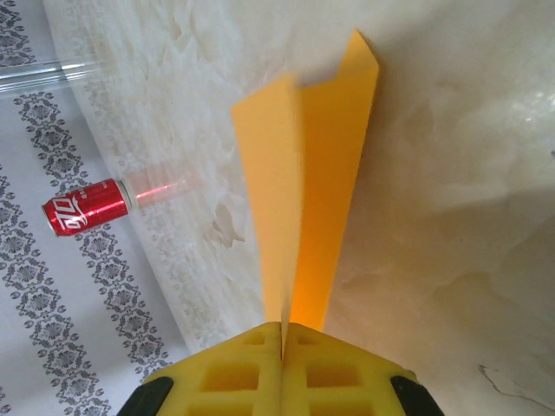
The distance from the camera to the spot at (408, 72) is seven centimetres.
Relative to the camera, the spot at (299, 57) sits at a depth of ten centimetres.
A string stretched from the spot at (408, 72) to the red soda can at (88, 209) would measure fifty-four centimetres.
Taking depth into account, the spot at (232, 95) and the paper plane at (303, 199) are six centimetres apart.
